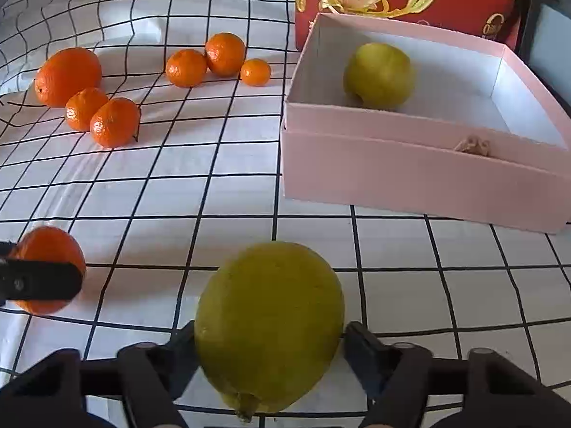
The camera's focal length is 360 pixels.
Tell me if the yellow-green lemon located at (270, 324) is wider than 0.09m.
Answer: no
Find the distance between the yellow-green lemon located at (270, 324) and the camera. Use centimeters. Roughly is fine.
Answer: 10
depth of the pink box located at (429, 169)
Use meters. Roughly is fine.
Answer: 0.19
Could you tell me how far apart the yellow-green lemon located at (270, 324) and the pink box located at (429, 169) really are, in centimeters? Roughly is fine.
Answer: 14
